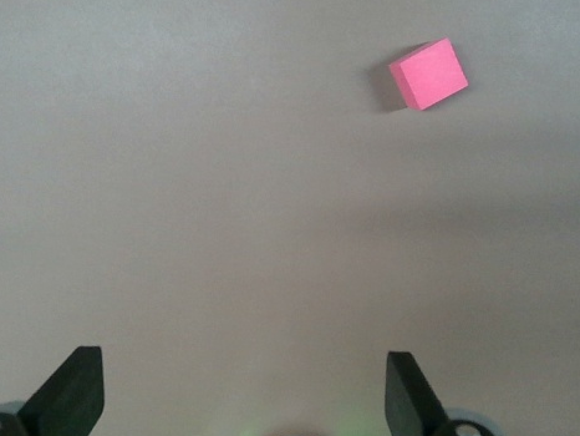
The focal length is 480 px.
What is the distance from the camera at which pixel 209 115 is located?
0.60 m

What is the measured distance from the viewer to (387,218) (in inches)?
25.22

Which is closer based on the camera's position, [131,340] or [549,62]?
[549,62]

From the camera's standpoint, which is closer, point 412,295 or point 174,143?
point 174,143

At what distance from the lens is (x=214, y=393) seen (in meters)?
0.71

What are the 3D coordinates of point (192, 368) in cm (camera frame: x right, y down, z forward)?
(-14.2, 21.6, 70.3)

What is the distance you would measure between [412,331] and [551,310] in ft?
0.63

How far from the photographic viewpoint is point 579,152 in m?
0.62

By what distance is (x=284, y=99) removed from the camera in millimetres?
597

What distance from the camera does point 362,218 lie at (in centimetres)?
64.1

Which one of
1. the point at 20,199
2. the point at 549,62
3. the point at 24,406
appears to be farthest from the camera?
the point at 20,199

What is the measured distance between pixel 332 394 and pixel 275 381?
0.281 feet

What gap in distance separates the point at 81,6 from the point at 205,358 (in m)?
0.49

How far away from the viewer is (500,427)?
730 millimetres

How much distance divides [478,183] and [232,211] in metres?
0.32

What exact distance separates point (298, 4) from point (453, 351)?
513 millimetres

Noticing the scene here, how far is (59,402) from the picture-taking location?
0.396 feet

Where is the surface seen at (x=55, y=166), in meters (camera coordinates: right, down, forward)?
(-0.309, -0.068, 0.620)

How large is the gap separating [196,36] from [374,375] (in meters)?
0.52

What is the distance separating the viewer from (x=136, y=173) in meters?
0.62

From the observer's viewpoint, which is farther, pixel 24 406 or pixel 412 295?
pixel 412 295

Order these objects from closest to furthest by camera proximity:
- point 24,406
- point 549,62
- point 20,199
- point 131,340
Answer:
point 24,406 → point 549,62 → point 20,199 → point 131,340

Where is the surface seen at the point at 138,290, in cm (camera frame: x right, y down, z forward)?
(-21.1, 10.1, 66.9)
